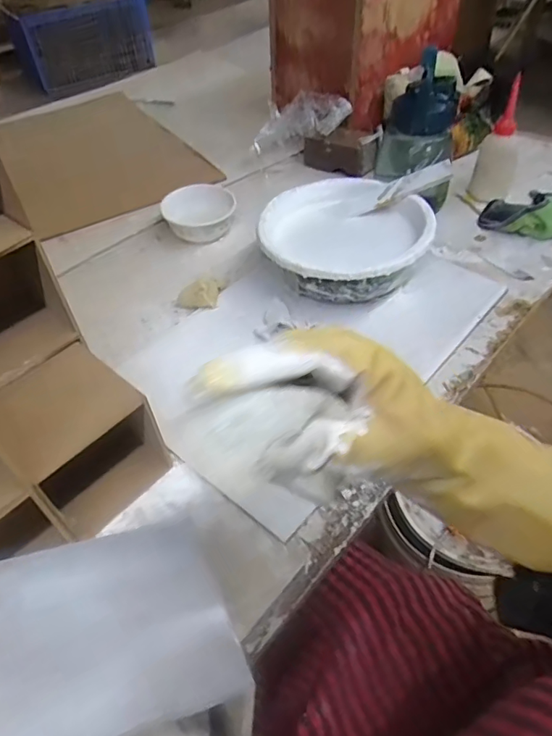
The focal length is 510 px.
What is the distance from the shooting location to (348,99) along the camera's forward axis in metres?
0.920

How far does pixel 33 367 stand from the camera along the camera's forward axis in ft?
1.547

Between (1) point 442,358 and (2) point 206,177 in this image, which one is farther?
(2) point 206,177

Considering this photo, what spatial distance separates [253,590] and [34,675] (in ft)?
0.771

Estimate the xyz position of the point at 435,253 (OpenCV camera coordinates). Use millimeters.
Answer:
(231, -165, 742)

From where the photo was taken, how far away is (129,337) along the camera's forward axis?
26.20 inches

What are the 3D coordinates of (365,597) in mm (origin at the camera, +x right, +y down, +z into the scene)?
(88, 227, 507)

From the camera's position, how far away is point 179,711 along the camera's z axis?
0.692 ft

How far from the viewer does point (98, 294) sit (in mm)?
722

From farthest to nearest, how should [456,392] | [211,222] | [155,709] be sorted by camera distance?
[211,222] → [456,392] → [155,709]

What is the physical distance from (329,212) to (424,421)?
49.1 centimetres

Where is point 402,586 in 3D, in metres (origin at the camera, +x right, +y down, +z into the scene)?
(0.126, 0.218, 0.513)

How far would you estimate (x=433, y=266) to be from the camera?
707 mm

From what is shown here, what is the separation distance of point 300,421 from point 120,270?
1.962ft

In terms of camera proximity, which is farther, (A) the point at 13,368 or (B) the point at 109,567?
(A) the point at 13,368

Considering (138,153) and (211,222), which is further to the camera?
(138,153)

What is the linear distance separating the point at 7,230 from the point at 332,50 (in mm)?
753

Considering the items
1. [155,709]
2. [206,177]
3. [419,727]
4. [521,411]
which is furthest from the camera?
[521,411]

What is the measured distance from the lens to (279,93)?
1.060 metres

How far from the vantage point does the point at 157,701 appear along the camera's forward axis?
0.213m

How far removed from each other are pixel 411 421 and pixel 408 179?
0.513 meters

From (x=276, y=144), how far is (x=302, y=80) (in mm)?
159

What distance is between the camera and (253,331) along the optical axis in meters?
0.631
